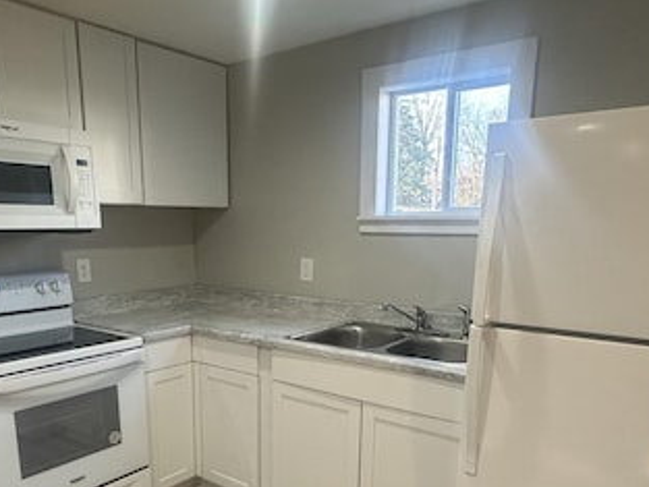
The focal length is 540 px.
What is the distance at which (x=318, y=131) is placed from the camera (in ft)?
9.49

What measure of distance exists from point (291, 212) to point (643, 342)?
1933 millimetres

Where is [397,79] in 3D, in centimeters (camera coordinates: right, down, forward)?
(30, -69, 264)

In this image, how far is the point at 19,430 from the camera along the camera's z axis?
1785 mm

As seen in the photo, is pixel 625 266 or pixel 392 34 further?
pixel 392 34

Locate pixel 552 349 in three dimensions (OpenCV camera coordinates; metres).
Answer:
(0.60, 0.30, 1.47)

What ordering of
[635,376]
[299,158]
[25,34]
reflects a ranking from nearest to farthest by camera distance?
[635,376] < [25,34] < [299,158]

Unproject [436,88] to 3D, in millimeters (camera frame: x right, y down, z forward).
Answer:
(472, -646, 2620)

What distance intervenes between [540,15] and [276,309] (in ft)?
5.76

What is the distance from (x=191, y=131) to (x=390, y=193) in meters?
1.13

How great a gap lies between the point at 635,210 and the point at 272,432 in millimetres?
1606

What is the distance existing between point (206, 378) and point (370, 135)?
140cm

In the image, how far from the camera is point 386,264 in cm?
266

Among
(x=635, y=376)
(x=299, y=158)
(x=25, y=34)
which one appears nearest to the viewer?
(x=635, y=376)

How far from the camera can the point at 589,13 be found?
7.39 ft

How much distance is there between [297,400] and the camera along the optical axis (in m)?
2.20

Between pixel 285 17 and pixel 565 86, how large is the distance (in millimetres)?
1187

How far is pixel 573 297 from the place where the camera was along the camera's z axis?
1.44 m

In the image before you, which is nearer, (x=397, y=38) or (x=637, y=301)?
(x=637, y=301)

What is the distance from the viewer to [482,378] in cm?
155

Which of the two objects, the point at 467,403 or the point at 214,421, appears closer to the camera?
the point at 467,403

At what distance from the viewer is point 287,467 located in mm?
2239

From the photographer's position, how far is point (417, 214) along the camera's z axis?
2.60 m
